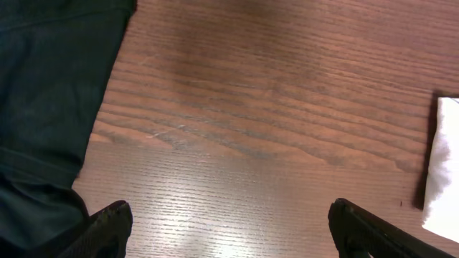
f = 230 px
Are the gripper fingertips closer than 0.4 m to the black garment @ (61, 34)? Yes
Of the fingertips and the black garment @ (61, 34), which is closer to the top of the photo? The black garment @ (61, 34)
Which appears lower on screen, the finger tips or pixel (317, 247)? Pixel (317, 247)
